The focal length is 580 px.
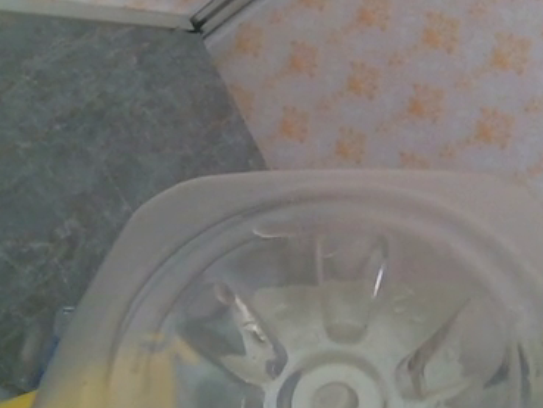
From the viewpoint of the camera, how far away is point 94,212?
542 mm

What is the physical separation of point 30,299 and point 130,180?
168mm

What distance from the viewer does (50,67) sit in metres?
0.577

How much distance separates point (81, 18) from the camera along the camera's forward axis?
65.4 cm

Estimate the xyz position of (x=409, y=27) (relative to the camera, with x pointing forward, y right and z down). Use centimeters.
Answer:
(73.1, 18.1, -23.1)

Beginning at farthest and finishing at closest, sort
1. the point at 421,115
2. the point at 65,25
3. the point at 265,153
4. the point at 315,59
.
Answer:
the point at 265,153
the point at 315,59
the point at 421,115
the point at 65,25

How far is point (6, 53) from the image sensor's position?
54.4cm

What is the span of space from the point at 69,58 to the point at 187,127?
155 millimetres

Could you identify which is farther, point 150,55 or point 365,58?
point 365,58

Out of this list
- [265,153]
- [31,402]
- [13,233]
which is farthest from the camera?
[265,153]

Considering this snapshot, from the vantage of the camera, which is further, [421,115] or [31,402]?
[421,115]

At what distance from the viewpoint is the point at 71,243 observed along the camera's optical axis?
0.510 meters

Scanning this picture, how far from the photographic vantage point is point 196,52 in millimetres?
788

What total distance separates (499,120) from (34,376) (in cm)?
57.2

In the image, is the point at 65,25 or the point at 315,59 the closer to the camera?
the point at 65,25

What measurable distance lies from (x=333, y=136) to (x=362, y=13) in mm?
174

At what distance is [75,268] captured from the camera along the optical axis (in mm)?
504

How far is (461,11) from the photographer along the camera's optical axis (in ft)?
2.279

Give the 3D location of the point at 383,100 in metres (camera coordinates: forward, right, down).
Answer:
(0.771, 0.153, -0.140)

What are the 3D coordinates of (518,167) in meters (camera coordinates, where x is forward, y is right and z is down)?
(0.702, 0.313, -0.046)

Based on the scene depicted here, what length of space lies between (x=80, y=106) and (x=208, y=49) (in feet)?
0.919

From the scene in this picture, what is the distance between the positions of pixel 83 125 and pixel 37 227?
0.127 m

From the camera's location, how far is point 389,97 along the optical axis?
766mm
